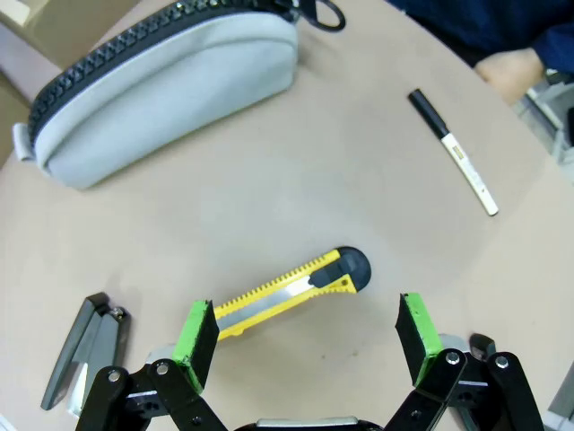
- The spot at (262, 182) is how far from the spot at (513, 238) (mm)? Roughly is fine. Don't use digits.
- Two hundred fifty-three millimetres
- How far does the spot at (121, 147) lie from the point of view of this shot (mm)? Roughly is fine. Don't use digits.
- Two hundred five millimetres
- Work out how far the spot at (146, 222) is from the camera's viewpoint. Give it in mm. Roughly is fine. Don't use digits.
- Two hundred thirty-seven millimetres
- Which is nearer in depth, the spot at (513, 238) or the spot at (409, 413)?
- The spot at (409, 413)
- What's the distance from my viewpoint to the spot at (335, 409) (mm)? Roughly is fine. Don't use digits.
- Two hundred thirty-nine millimetres
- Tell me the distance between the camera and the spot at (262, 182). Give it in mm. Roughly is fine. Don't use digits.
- Two hundred fifty millimetres
